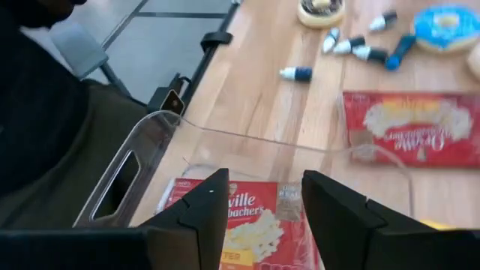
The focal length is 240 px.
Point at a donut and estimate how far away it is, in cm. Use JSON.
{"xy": [320, 13], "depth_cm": 41.7}
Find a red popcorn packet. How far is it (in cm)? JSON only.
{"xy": [268, 243], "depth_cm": 24.7}
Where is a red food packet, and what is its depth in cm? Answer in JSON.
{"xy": [422, 124], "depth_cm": 29.1}
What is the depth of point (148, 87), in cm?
170.1
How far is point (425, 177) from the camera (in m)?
0.27
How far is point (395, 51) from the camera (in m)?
0.35
